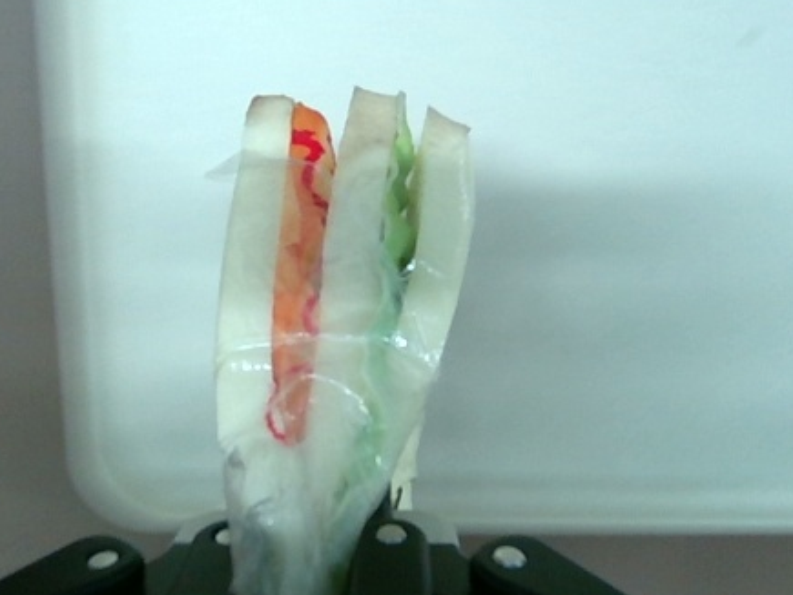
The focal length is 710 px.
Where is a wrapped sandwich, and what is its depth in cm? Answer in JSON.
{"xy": [339, 316], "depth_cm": 12.2}
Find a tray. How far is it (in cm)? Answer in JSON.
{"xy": [671, 134], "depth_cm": 28.2}
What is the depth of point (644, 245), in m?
0.292
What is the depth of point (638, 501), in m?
0.318
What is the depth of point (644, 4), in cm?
27.1
